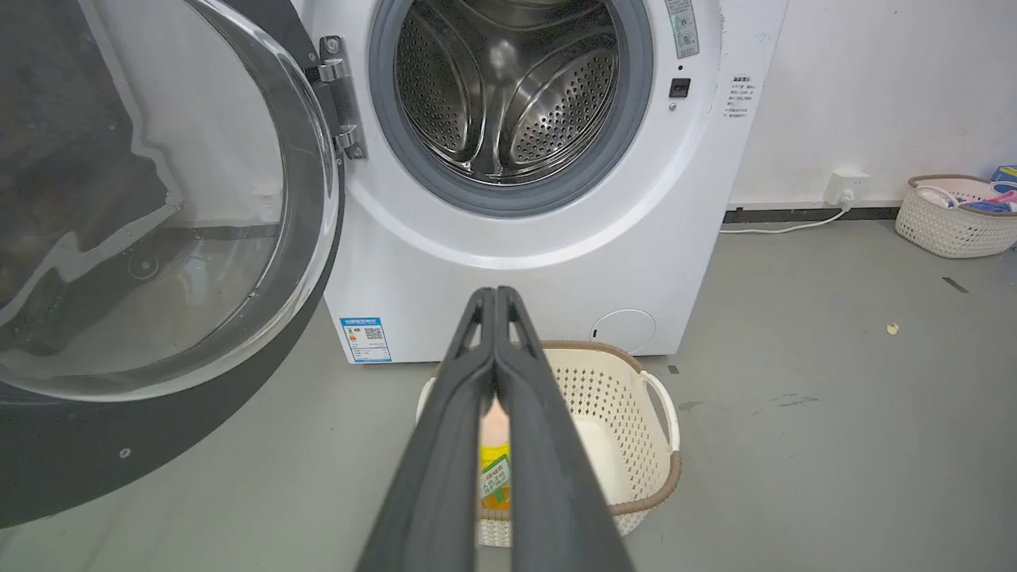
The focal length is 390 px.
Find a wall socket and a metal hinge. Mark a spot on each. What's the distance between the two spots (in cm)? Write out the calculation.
Wall socket: pixel (848, 179), depth ≈ 104.6 cm
Metal hinge: pixel (334, 74), depth ≈ 43.2 cm
Offset in the image plane ≈ 116.6 cm
Depth offset = 104.6 - 43.2 = 61.4 cm
Total distance = √(offset in the image plane² + depth offset²) = √(116.6² + 61.4²) = 131.8 cm
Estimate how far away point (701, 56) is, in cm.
44.3
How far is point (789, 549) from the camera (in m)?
0.472
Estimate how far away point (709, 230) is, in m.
0.555
